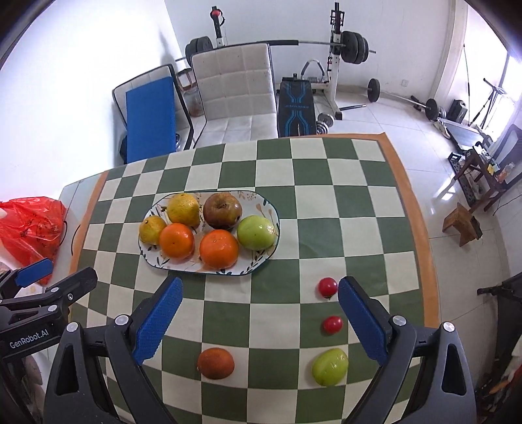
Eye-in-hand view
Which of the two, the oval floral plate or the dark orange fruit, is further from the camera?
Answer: The oval floral plate
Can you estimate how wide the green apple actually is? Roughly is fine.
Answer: 6 cm
